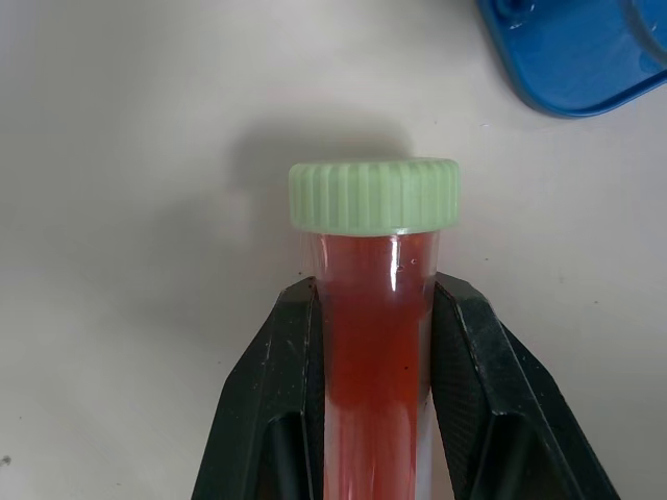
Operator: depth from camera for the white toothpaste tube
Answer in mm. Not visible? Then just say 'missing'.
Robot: missing
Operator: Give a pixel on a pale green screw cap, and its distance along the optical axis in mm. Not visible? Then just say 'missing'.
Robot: (375, 194), 72mm
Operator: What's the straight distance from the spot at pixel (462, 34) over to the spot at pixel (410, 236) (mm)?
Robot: About 49mm
